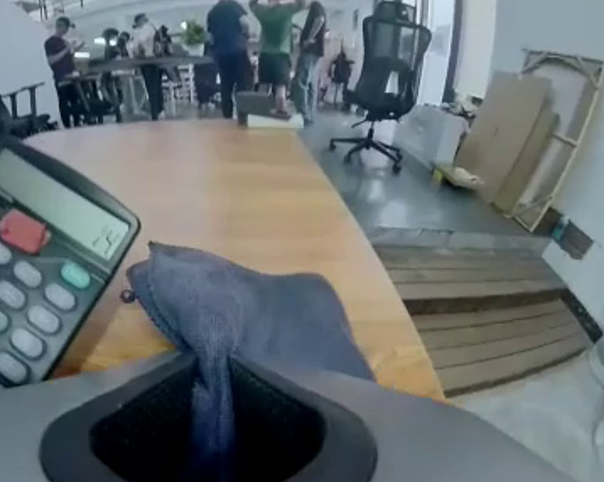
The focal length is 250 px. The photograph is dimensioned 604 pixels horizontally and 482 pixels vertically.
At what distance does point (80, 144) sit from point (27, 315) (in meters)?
0.682

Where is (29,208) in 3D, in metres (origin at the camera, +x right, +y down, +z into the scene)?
(-0.148, -0.018, 0.088)

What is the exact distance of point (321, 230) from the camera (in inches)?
11.10

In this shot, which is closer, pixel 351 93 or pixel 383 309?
pixel 383 309

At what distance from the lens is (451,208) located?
1.672 meters

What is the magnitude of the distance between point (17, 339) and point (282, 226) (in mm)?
244

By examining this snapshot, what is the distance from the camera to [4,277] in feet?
0.230

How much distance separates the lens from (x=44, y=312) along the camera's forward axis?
8.1 centimetres

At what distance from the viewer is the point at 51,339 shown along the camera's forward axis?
0.264ft

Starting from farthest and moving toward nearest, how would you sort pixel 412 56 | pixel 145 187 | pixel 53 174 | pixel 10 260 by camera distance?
1. pixel 412 56
2. pixel 145 187
3. pixel 53 174
4. pixel 10 260

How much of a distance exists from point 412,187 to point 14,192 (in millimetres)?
2042

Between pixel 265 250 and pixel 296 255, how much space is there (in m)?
0.028

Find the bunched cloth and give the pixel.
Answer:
(213,395)

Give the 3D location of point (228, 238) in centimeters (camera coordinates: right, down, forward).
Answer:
(-7.1, -0.2, 24.2)

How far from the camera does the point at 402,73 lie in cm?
170.7

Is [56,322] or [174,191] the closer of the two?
[56,322]

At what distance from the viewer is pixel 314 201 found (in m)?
0.335

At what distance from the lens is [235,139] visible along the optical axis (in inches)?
22.48
